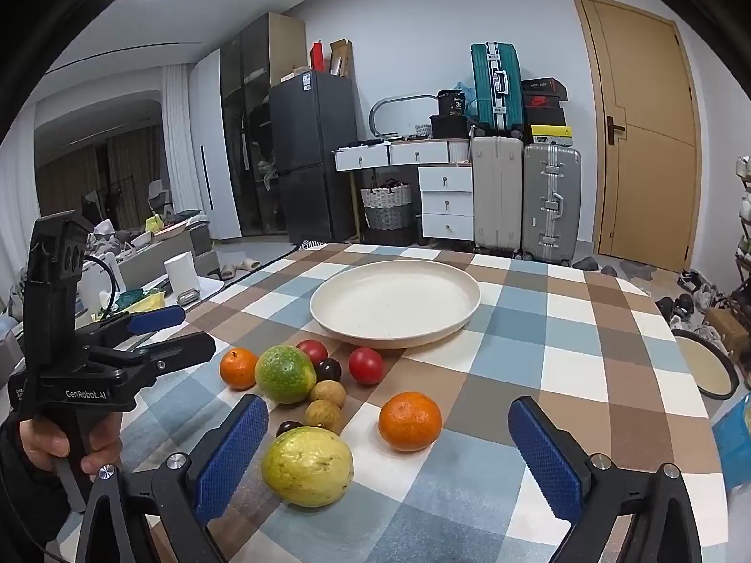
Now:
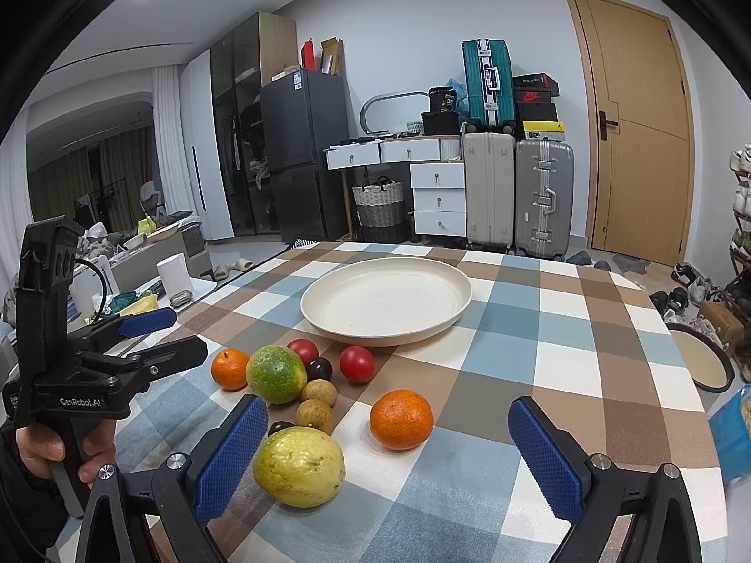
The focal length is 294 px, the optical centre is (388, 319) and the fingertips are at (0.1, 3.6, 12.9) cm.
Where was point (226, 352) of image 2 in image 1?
[235, 351]
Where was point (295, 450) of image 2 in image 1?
[305, 450]
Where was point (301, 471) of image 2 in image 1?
[310, 470]
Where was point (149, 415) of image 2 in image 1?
[155, 412]
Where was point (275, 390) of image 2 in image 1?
[284, 390]
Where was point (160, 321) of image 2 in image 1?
[168, 319]
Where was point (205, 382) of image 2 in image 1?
[212, 380]
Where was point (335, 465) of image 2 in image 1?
[344, 465]
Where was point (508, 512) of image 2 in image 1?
[513, 514]
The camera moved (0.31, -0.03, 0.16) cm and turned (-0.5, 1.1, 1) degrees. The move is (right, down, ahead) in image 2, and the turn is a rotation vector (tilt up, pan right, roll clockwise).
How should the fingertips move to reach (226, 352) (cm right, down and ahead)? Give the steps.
Match in image 1: (235, 351)
Lens distortion: too large to triangulate
Estimated depth ≈ 24.0 cm
Right of the camera ≈ -14.9 cm
Down from the camera ≈ 3.0 cm
Offset = (right, down, depth) − fingertips = (-14.9, 3.0, 24.0) − (0.1, 3.6, 12.9) = (-15.0, -0.6, 11.1) cm
Between the fingers? no
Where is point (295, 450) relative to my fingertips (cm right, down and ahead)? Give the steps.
Match in image 1: (305, 450)
Lens distortion: too large to triangulate
Estimated depth ≈ 13.4 cm
Right of the camera ≈ -4.7 cm
Down from the camera ≈ 6.7 cm
Offset = (right, down, depth) − fingertips = (-4.7, 6.7, 13.4) − (0.1, 3.6, 12.9) = (-4.8, 3.1, 0.5) cm
Between the fingers? no
